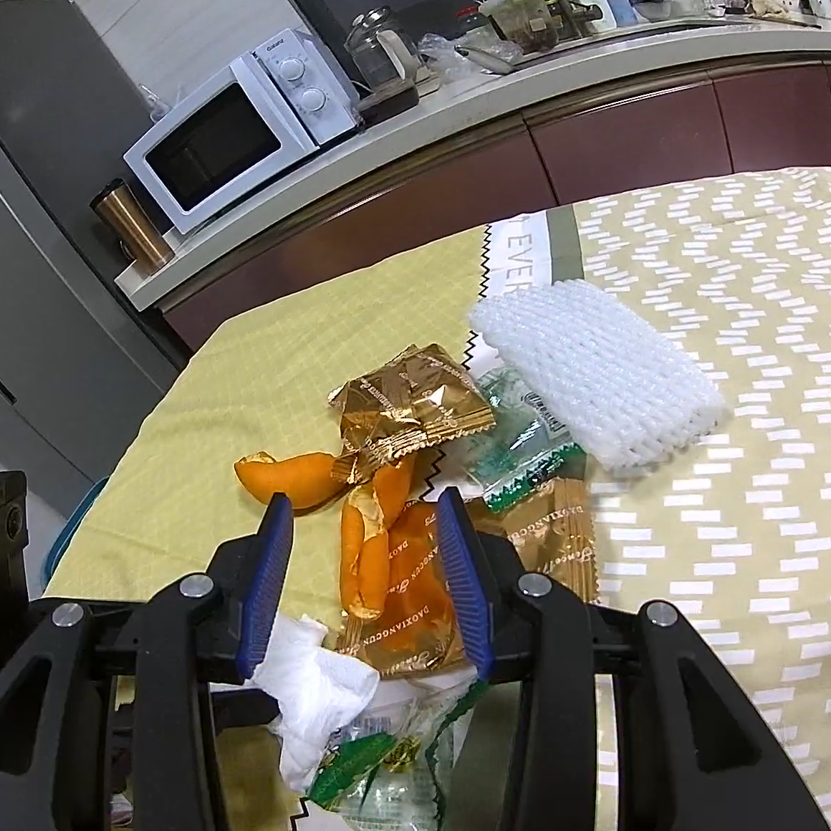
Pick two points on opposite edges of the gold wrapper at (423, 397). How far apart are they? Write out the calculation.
True size ~ 7.2 cm
Edge pixels: (340, 433), (470, 378)
Size in pixels = sqrt((470 - 340)**2 + (433 - 378)**2) = 141 px
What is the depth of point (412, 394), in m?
0.202
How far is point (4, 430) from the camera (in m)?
0.995
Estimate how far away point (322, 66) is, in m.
0.644
